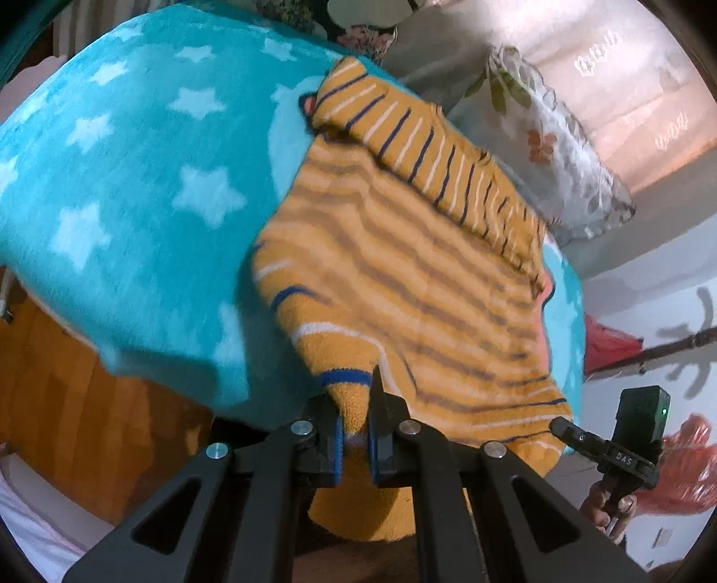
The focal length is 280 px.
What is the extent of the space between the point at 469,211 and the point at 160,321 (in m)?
0.350

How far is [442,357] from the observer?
0.795 feet

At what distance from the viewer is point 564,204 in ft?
1.492

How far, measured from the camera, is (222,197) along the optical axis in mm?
186

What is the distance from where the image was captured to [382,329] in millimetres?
209

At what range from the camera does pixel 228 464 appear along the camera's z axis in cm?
6.2

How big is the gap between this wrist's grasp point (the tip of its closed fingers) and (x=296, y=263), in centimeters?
7.9

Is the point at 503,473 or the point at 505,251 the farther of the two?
the point at 505,251

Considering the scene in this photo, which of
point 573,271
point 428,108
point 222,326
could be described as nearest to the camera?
point 222,326

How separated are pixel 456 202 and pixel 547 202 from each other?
36.0 centimetres

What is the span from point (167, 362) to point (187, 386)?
2.1 cm

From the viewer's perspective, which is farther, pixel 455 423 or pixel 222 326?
pixel 455 423

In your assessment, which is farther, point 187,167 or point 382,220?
point 382,220

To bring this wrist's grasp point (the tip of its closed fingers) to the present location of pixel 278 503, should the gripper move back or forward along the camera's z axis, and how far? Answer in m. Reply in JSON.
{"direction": "back", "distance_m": 0.080}

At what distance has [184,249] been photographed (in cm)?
16.4

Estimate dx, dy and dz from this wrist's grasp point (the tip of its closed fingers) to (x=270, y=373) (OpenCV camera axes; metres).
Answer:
(-0.058, 0.016, 0.049)

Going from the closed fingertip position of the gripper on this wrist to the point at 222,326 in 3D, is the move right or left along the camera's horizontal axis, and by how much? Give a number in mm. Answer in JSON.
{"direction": "left", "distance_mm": 89}

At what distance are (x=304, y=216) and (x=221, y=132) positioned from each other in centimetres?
12.2

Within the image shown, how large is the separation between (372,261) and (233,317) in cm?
11.8

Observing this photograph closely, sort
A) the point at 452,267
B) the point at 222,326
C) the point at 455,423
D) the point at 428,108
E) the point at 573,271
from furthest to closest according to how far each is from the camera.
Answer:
the point at 573,271
the point at 428,108
the point at 452,267
the point at 455,423
the point at 222,326

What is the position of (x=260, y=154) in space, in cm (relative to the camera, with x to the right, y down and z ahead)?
(-8.5, -13.1, 21.1)

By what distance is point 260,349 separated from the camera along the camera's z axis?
179mm

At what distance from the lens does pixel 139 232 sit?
0.482 ft

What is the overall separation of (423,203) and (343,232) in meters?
0.124

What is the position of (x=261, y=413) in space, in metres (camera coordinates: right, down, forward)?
(-0.064, 0.077, 0.169)

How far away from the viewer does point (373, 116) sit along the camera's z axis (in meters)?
0.262

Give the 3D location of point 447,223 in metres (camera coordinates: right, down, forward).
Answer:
(0.109, -0.091, 0.302)
